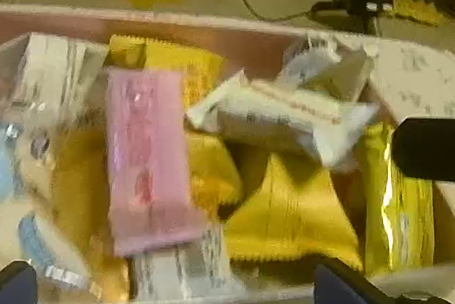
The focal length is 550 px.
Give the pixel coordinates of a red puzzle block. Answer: No red puzzle block in view, so I can't say.
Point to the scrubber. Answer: I'd need a view that shows the scrubber, and this one doesn't.
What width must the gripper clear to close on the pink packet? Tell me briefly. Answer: 35 mm
